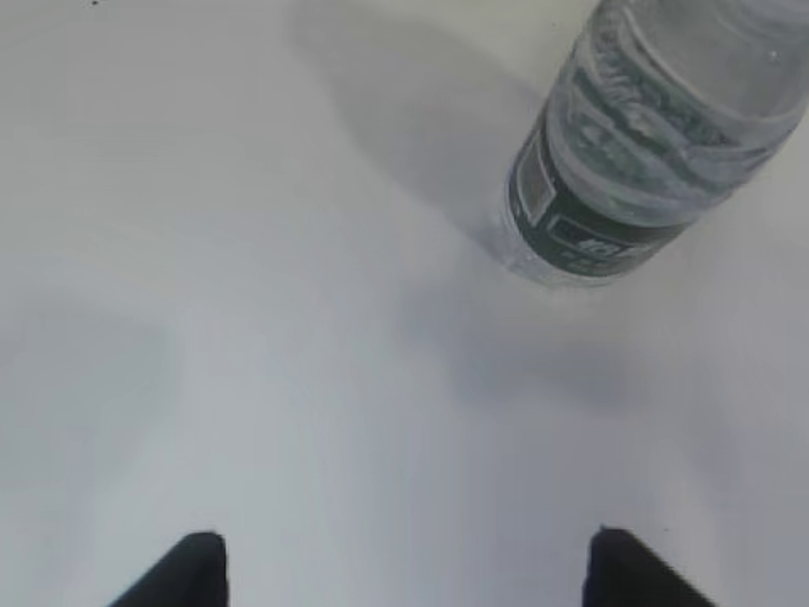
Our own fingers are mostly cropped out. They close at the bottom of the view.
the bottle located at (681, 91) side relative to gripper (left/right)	Right
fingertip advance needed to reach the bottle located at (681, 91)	90 millimetres
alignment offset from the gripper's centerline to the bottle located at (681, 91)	60 millimetres to the right, 65 millimetres up
